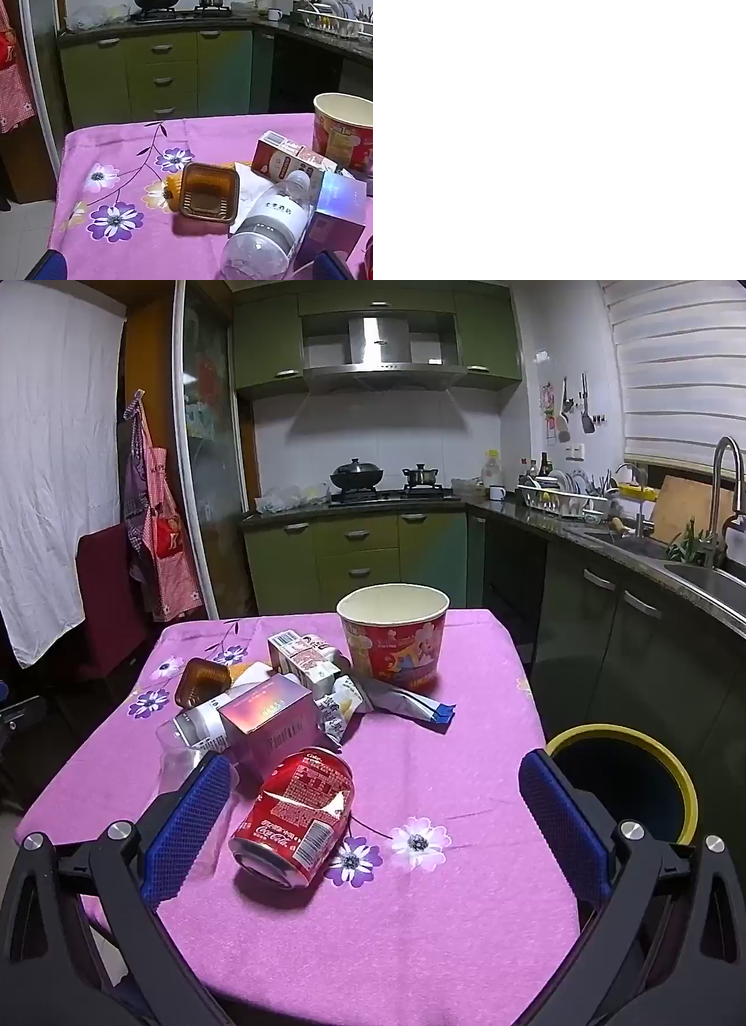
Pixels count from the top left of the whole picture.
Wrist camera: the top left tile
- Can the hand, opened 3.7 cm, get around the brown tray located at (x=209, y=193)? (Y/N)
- N
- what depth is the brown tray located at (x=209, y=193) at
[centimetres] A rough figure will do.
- Approximately 38 cm
